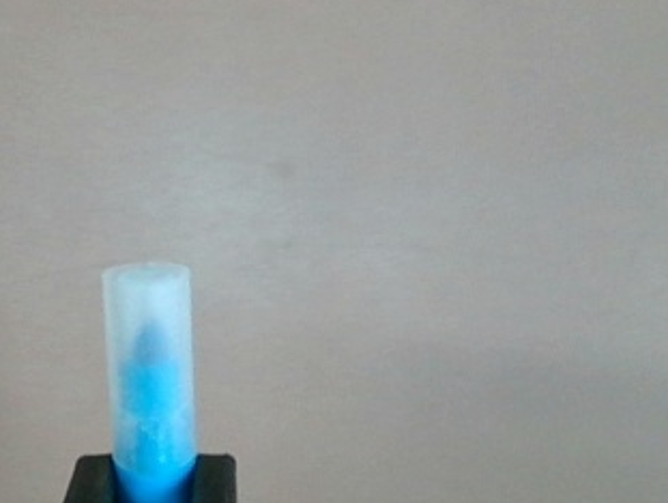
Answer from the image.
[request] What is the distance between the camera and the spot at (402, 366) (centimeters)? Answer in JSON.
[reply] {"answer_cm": 40.1}
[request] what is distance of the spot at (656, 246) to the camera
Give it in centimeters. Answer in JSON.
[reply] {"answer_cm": 46.5}
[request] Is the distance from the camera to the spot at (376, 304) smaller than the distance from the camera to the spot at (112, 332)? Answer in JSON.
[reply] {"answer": false}
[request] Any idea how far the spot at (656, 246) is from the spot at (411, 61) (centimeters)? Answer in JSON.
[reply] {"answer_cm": 16.9}
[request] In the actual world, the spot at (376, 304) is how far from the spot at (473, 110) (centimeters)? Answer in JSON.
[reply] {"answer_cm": 10.7}
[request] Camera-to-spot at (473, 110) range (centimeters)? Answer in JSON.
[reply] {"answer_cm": 41.8}
